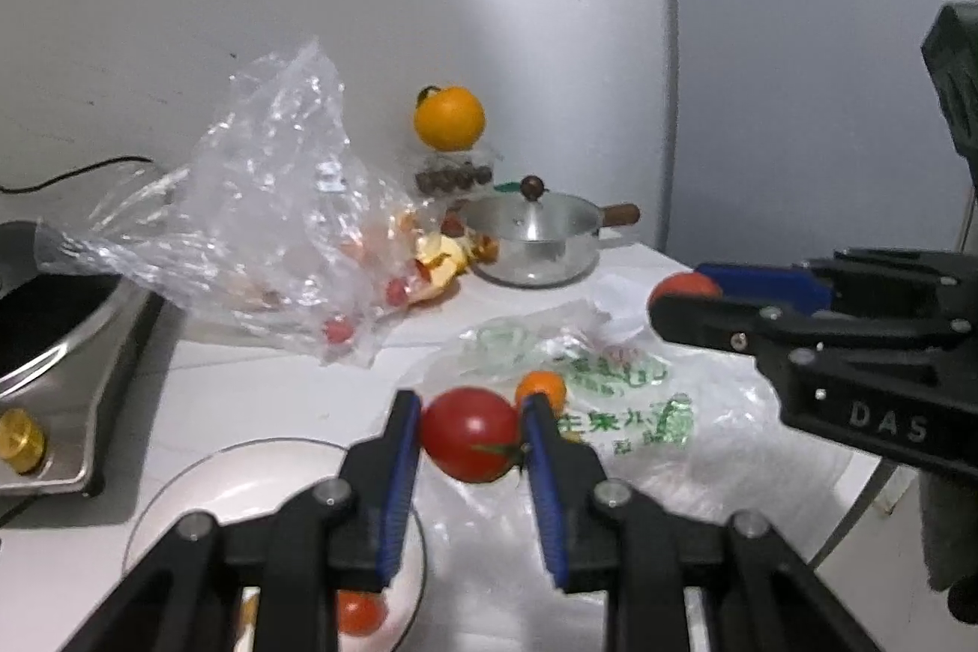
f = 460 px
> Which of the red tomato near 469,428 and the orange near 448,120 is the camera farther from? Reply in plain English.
Measured from the camera, the farther of the red tomato near 469,428 and the orange near 448,120 is the orange.
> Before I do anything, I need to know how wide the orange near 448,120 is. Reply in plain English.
The real width of the orange near 448,120 is roughly 10 centimetres.
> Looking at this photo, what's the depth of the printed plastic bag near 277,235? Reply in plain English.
The printed plastic bag near 277,235 sits 37 centimetres from the camera.
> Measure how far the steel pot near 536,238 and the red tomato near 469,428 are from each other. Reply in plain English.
The steel pot near 536,238 and the red tomato near 469,428 sit about 38 centimetres from each other.
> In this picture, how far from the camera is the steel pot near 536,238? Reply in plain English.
The distance between the camera and the steel pot near 536,238 comes out to 47 centimetres.
